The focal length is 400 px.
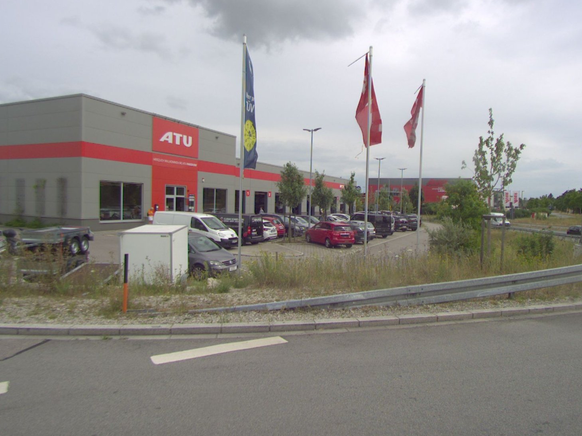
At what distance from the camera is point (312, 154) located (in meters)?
29.5

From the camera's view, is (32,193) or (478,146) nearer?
(478,146)

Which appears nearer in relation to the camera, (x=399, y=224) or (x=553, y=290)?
(x=553, y=290)

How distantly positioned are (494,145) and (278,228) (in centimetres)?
1834

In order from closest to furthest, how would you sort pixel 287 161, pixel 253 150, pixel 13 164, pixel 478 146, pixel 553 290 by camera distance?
pixel 553 290, pixel 478 146, pixel 253 150, pixel 287 161, pixel 13 164

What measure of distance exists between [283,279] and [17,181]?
99.8 feet

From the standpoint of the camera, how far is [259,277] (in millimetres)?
8715

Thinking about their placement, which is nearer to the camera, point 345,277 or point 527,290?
point 527,290

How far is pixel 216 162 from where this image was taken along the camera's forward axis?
39.8 metres

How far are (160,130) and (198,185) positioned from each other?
20.9 feet

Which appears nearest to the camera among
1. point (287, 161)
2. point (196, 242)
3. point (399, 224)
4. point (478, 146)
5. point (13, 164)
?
point (478, 146)

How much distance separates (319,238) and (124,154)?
1605cm

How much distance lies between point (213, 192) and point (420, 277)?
1293 inches

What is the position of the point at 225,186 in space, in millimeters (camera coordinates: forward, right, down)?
(41369, -6708, -3106)

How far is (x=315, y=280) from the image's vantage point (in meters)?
8.73

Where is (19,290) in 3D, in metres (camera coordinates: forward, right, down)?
(8.10, -5.39, 1.39)

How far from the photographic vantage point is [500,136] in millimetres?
11493

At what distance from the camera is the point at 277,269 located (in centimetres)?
844

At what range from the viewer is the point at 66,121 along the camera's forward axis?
91.3ft

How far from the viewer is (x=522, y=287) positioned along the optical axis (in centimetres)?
652

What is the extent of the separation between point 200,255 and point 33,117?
22.9m

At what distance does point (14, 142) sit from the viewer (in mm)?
30649

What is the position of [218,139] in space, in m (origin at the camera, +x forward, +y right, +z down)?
(40.08, -7.18, -7.62)
